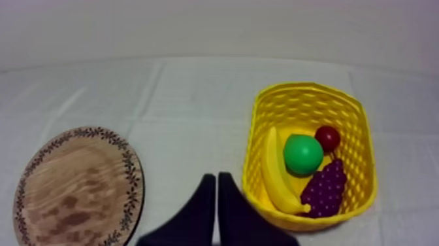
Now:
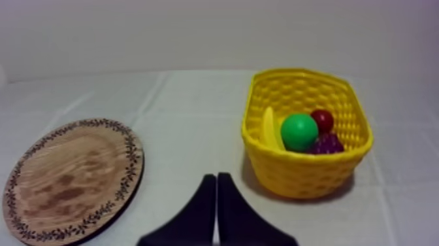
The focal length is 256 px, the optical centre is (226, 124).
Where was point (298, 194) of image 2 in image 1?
[295, 230]
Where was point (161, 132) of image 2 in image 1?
[159, 144]
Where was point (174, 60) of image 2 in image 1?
[170, 46]
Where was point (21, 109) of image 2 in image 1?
[14, 109]
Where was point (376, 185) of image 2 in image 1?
[373, 213]
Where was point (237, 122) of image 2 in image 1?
[239, 131]
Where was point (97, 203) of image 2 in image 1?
[104, 232]
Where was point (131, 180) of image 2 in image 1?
[134, 207]
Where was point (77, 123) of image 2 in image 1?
[72, 132]
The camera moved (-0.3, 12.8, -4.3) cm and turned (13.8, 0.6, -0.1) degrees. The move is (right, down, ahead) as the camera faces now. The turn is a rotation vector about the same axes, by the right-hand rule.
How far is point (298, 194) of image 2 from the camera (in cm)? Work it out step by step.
In image 1: (295, 230)
Lens distortion: too large to triangulate
Depth by eye ≈ 32.8 cm
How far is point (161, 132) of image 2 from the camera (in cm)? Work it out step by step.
In image 1: (159, 144)
Lens distortion: small
Without the rotation = (159, 144) rotated by (-13.8, -0.6, 0.1) degrees = (153, 209)
Shift in y = 209 - 132 = 77 px
Pixels from centre = 209 - 124 = 85 px
Depth = (focal length × move down - pixels from centre × move ahead) / shift = (256 × 12.8 - 85 × (-4.3)) / 77 = (3276.8 - (-365.5)) / 77 = 3642.3 / 77 = 47.3 cm
